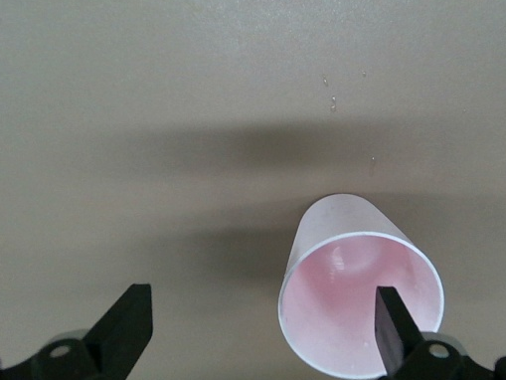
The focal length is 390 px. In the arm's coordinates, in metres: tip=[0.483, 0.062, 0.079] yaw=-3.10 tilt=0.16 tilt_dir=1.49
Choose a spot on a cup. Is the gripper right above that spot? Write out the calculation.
Cup: at (349, 250)
Spot straight below the gripper: (275, 212)
Gap right in the picture ≈ 0.048 m
Gap up in the picture ≈ -0.026 m
Picture right, in the arm's axes = (cos(yaw), sin(yaw)) = (cos(-3.10), sin(-3.10)) = (-0.999, -0.042)
Picture up, in the arm's axes = (-sin(yaw), cos(yaw)) = (0.042, -0.999)
Move = gap right × picture right + gap up × picture up = 0.048 × (-0.999, -0.042) + (-0.026) × (0.042, -0.999) = (-0.049, 0.024) m
Target = tip + move = (0.483, 0.062) + (-0.049, 0.024) = (0.434, 0.086) m
Distance to move = √((-0.049)² + 0.024²) = 0.055 m
Lined up (within 0.02 m)? 0.055 ≥ 0.02, so no
